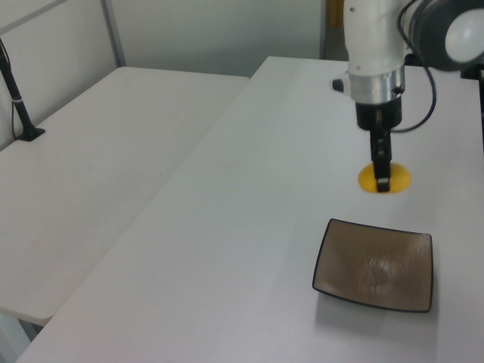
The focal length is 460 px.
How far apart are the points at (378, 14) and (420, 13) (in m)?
0.06
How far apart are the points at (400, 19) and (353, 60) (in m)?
0.09
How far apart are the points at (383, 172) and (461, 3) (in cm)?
29.4
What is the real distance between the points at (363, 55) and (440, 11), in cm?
12.9
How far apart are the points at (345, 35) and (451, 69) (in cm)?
16.7
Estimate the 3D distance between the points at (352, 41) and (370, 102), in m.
0.11
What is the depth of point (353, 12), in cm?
68.8
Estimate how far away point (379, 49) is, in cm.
70.0
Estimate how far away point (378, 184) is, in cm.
84.0
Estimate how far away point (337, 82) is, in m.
0.81
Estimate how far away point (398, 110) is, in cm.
76.9
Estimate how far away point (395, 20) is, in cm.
68.7
